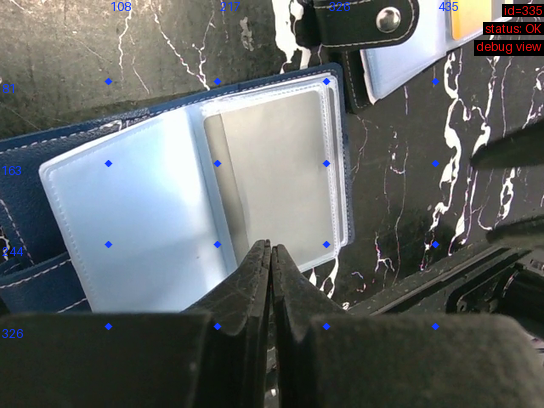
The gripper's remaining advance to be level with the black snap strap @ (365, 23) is seven centimetres.
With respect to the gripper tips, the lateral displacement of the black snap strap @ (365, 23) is four centimetres right.
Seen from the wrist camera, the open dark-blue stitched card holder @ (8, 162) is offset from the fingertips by eight centimetres left.
